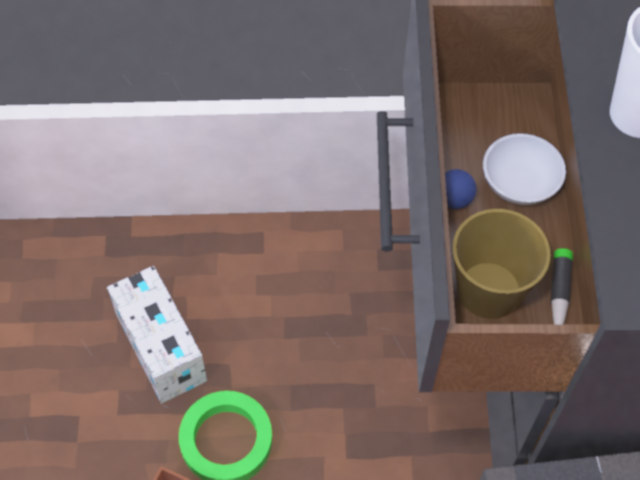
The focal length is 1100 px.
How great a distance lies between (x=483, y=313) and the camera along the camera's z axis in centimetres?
102.5

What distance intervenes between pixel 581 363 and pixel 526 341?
0.183 ft

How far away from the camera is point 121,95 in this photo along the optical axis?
2349 millimetres

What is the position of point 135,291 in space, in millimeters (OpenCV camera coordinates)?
(-226, 63, 1342)

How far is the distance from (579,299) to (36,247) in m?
0.754

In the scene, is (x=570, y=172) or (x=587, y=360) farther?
(x=570, y=172)

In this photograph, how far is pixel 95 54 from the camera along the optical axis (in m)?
2.405

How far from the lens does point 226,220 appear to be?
1.489 metres

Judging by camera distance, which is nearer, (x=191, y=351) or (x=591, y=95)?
(x=591, y=95)

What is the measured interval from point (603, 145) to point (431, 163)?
148mm

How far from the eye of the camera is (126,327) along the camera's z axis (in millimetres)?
1340

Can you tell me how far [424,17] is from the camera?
102.9 centimetres

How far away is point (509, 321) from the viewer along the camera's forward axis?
40.77 inches

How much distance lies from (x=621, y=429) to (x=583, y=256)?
168 mm

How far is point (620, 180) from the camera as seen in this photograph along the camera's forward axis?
0.924 metres

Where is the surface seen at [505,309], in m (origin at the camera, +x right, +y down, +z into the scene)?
(0.171, 0.064, 1.011)

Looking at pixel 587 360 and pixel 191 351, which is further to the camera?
pixel 191 351
